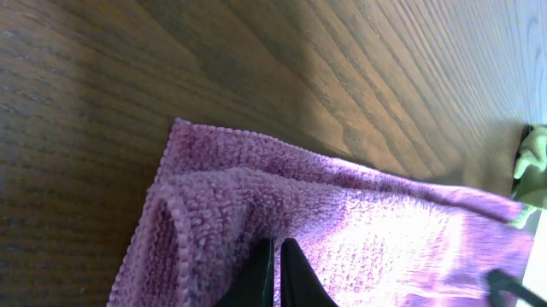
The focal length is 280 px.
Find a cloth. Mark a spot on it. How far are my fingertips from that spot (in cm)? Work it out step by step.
Where the fingertips would meet: at (272, 252), depth: about 9.5 cm
Cloth: at (531, 165), depth: about 42.8 cm
Forward = object depth - fingertip depth = 42.8 - 9.5 = 33.3 cm
Right of the fingertips: about 40.0 cm
Down from the fingertips: about -1.7 cm
Straight-line distance = sqrt(forward^2 + right^2 + down^2) = sqrt(33.3^2 + 40.0^2 + (-1.7)^2) = 52.1 cm
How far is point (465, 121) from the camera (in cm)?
25.8
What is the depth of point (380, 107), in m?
0.160
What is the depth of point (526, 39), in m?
0.351
